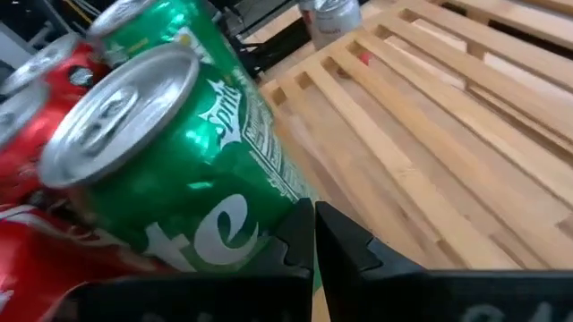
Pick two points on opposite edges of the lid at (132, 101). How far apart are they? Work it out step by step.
True size ≈ 6.0 cm
Edge pixels: (49, 185), (187, 48)
Size in the image = √((187 - 49)² + (185 - 48)²) = 194 px
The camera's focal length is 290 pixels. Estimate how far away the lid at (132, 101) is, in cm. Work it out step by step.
Distance from the camera = focal length × true size / size in the image = 290 × 6.0 / 194 = 9.0 cm
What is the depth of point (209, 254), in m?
0.10
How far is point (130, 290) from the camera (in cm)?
3.4
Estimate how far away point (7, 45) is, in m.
2.37
